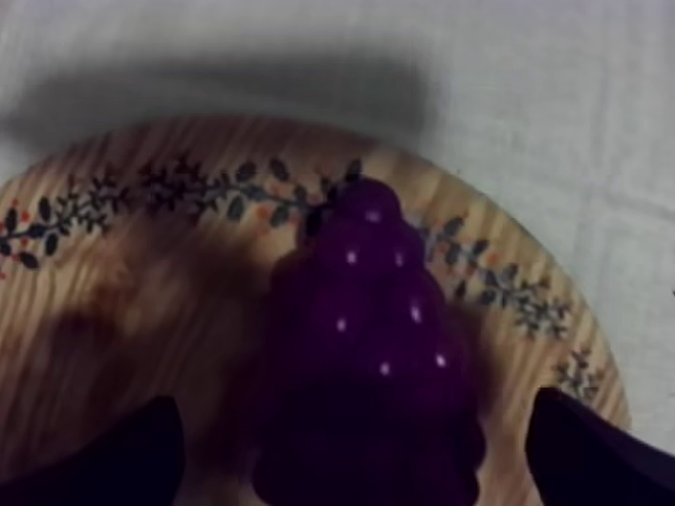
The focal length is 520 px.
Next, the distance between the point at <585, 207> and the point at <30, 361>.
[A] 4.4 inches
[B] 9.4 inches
[B] 9.4 inches

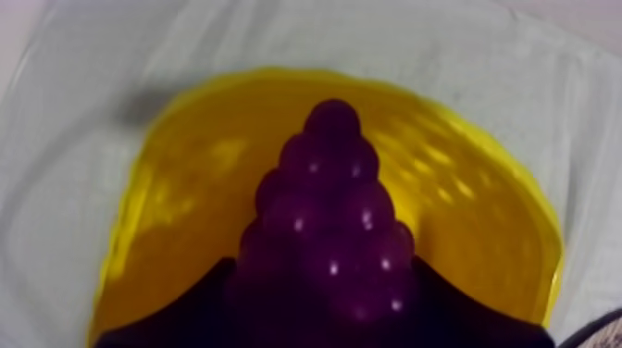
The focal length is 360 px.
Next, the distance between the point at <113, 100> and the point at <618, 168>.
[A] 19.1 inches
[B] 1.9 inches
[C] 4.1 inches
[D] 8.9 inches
[A] 19.1 inches

